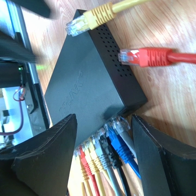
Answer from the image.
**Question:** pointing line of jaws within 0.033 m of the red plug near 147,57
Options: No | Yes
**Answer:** No

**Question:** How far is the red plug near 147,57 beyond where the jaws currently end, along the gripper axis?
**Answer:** 0.016 m

